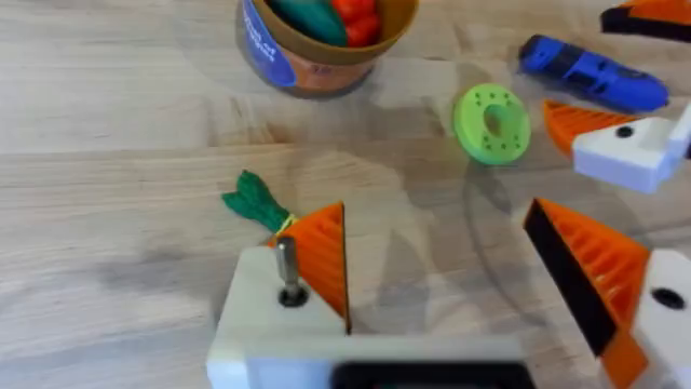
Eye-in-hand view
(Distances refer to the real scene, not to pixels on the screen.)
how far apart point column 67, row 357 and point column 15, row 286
6.0 cm

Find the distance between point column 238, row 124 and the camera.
34.5 cm

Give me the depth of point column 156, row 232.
30.6 cm

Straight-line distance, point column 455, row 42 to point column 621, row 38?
28.1 cm

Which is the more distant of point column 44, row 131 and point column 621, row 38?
Point column 621, row 38

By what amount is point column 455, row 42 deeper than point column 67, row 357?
17.2 cm

